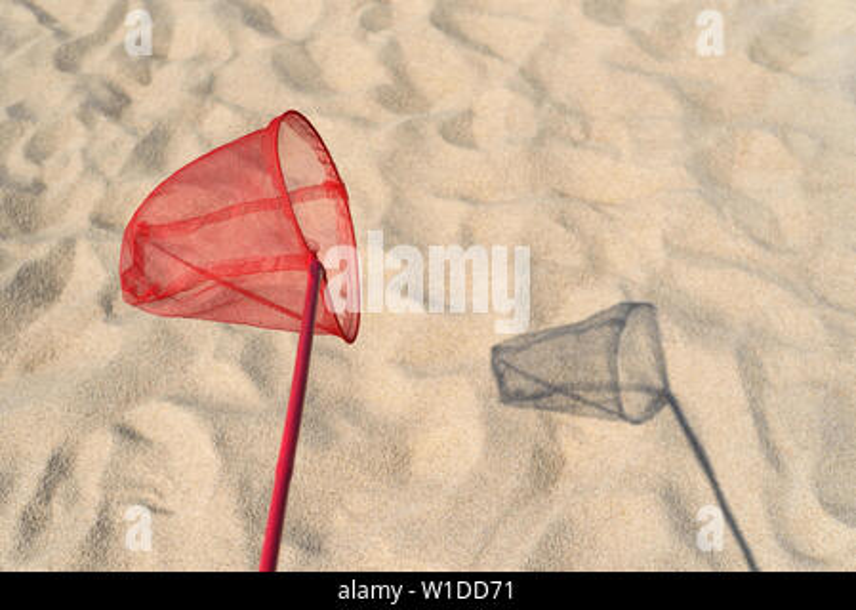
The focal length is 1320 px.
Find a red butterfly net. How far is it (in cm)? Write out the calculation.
Pixel: (246, 235)
Edges: (121, 267), (347, 210)
Apparent span = √((347 − 121)² + (267 − 210)²) = 233 px
Actual span ≈ 21.0 cm
Distance from the camera = focal length × actual span ÷ apparent span = 1320 × 21.0 ÷ 233 = 119.0 cm
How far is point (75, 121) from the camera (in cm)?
164.1
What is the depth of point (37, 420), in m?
1.304
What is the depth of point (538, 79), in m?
1.669
